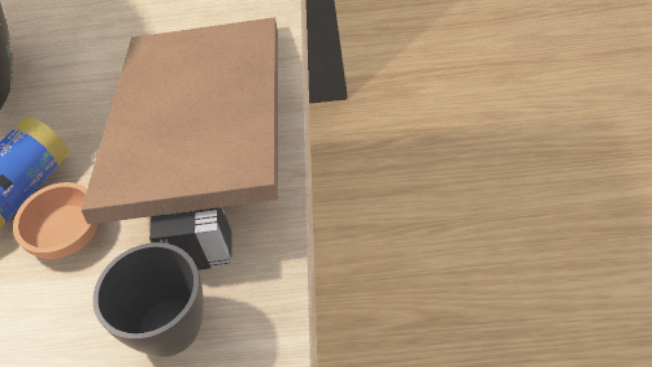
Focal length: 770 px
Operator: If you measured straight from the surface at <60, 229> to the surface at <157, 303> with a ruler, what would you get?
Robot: About 11.3 cm.
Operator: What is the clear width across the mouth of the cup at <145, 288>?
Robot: About 6.4 cm.
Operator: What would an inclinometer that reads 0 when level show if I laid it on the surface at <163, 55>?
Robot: About 13°.
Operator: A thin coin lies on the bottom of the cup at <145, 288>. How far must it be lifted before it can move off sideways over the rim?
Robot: About 5.4 cm.
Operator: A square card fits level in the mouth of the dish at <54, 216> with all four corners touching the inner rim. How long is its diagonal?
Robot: About 5.7 cm.
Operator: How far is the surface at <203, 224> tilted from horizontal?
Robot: About 1°.
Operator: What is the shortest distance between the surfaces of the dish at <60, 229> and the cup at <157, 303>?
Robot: About 6.6 cm.
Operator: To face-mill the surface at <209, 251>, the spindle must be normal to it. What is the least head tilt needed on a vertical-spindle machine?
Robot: About 90°.
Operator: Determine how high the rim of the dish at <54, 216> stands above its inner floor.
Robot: About 1.8 cm.
